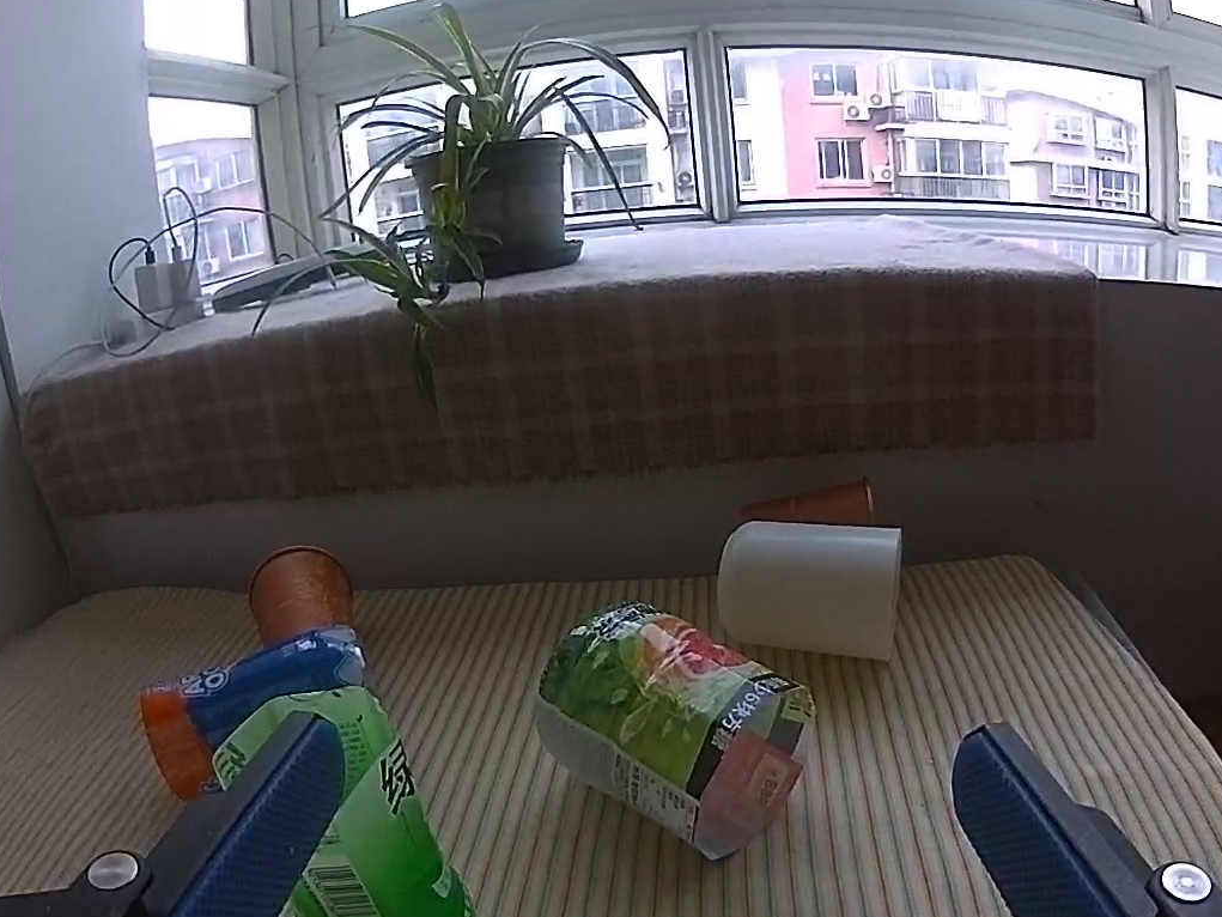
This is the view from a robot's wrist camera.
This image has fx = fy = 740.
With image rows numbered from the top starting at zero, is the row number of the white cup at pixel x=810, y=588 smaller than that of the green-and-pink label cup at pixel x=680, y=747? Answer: yes
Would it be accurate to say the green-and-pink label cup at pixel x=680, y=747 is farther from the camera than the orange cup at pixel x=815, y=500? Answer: no
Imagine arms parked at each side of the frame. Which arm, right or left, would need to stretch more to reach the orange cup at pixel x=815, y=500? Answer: left
